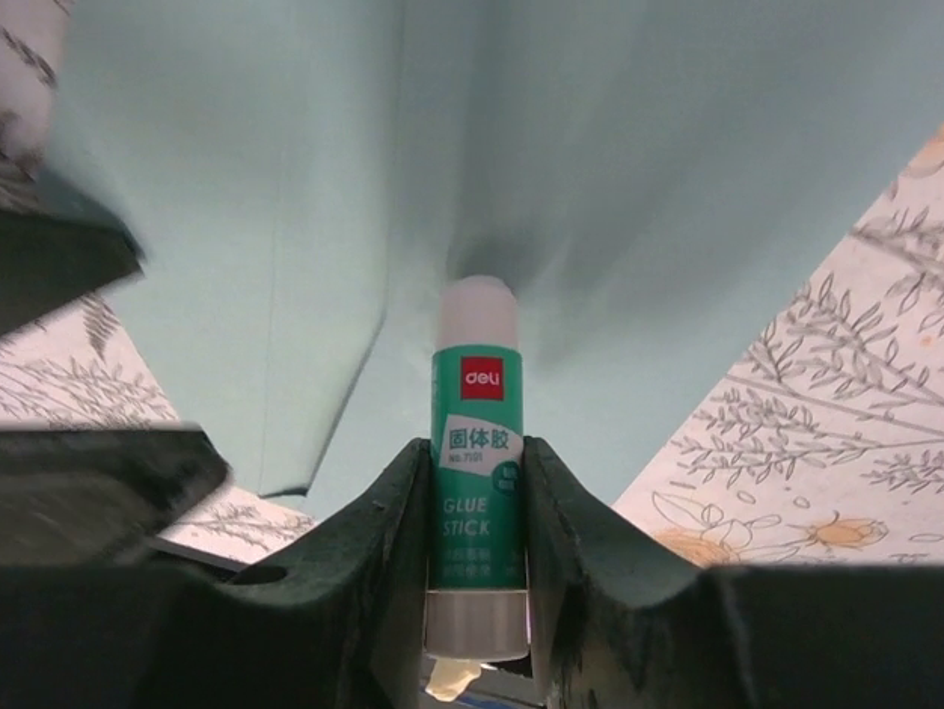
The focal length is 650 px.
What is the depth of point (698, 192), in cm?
12.4
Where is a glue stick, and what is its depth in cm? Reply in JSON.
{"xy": [477, 592], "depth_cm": 11.7}
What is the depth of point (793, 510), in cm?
19.3
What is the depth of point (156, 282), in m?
0.17
